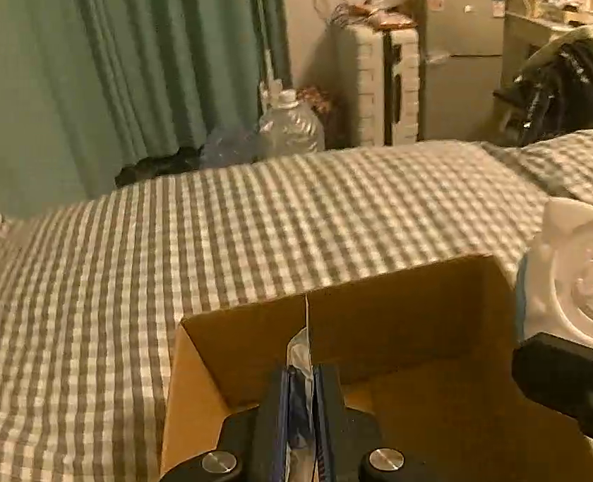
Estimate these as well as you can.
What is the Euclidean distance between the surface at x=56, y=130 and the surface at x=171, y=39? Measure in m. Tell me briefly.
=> Somewhere around 0.83m.
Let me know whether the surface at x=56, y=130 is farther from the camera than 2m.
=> no
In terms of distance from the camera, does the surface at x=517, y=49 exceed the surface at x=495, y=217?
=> yes
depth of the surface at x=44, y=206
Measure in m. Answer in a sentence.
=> It's roughly 1.20m from the lens.
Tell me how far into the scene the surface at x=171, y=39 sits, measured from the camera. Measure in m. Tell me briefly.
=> Roughly 1.86m from the viewpoint.
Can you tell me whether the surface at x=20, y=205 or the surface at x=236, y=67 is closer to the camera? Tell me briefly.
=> Should be the surface at x=20, y=205.
